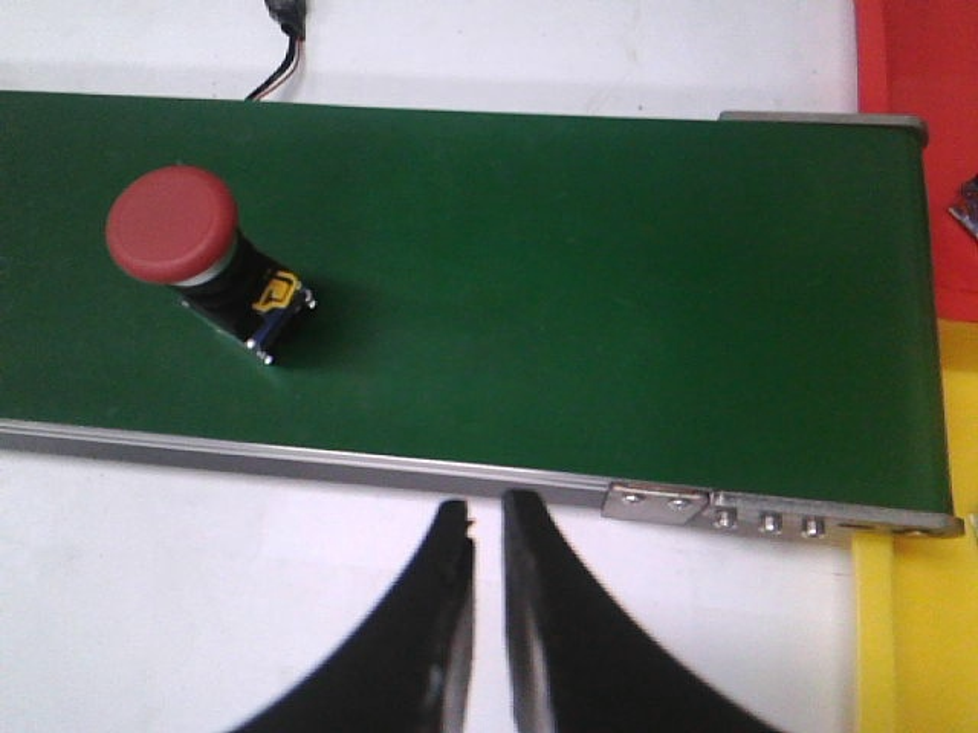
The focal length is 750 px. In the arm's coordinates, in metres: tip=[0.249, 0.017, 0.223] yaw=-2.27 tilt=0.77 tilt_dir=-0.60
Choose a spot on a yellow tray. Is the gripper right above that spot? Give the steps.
Yellow tray: pixel (917, 636)
Where the gripper would land: (545, 615)
Error right in the picture ≈ 0.139 m
Error up in the picture ≈ -0.006 m
Picture right, in the arm's axes = (cos(yaw), sin(yaw)) = (cos(-2.27), sin(-2.27)) = (-0.644, -0.765)
Picture up, in the arm's axes = (-sin(yaw), cos(yaw)) = (0.765, -0.644)
Move = error right × picture right + error up × picture up = 0.139 × (-0.644, -0.765) + (-0.006) × (0.765, -0.644) = (-0.094, -0.102) m
Goal = tip + move = (0.249, 0.017) + (-0.094, -0.102) = (0.155, -0.085) m
Distance to move = √((-0.094)² + (-0.102)²) = 0.139 m
Lined up (within 0.02 m)? 0.139 ≥ 0.02, so no
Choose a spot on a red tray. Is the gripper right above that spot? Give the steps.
Red tray: pixel (923, 63)
Where the gripper would land: (545, 615)
Error right in the picture ≈ 0.198 m
Error up in the picture ≈ 0.262 m
Picture right, in the arm's axes = (cos(yaw), sin(yaw)) = (cos(-2.27), sin(-2.27)) = (-0.644, -0.765)
Picture up, in the arm's axes = (-sin(yaw), cos(yaw)) = (0.765, -0.644)
Move = error right × picture right + error up × picture up = 0.198 × (-0.644, -0.765) + 0.262 × (0.765, -0.644) = (0.073, -0.320) m
Goal = tip + move = (0.249, 0.017) + (0.073, -0.320) = (0.322, -0.303) m
Distance to move = √(0.073² + (-0.320)²) = 0.328 m
Lined up (within 0.02 m)? 0.328 ≥ 0.02, so no
